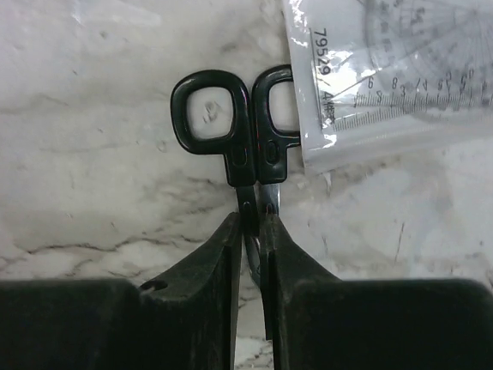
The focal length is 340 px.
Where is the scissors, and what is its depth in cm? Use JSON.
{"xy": [253, 148], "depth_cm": 14.0}
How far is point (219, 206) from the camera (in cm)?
15.0
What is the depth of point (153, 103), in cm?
13.2
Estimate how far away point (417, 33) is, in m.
0.133
